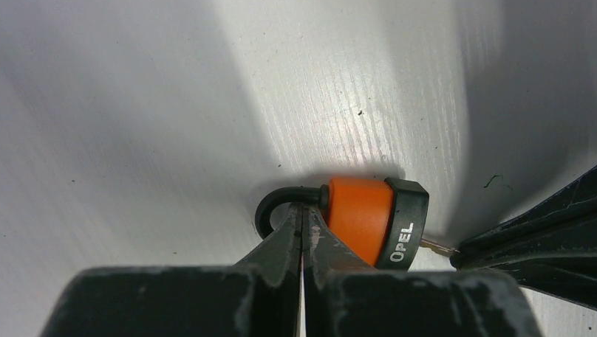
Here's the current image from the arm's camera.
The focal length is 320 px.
Tell me how far into the scene pixel 136,130 sits, measured from the camera. 5.1 inches
Is pixel 457,122 more than 3 inches from where the picture was taken? Return a boolean. True
From the camera, how far is pixel 74,150? 5.1 inches
How far away does pixel 185,124 sit from the point where this was shot? 5.2 inches
I'd like the distance from the camera to pixel 578,34. 5.5 inches
Tell me the distance between the camera and pixel 301,104. 5.3 inches
Estimate how far from the lens pixel 8,270 is. 5.6 inches
Work out how far pixel 185,124 is from pixel 457,122. 4.8 inches
